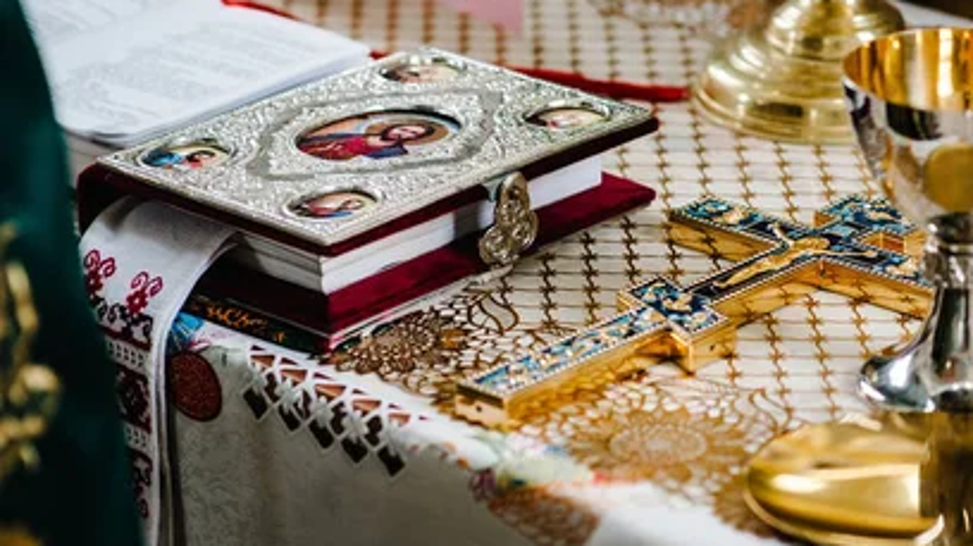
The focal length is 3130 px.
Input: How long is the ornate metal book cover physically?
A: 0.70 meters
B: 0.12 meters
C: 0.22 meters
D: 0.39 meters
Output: C
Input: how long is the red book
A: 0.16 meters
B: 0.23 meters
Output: B
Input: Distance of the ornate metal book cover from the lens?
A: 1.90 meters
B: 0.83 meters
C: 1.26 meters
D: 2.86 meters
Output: C
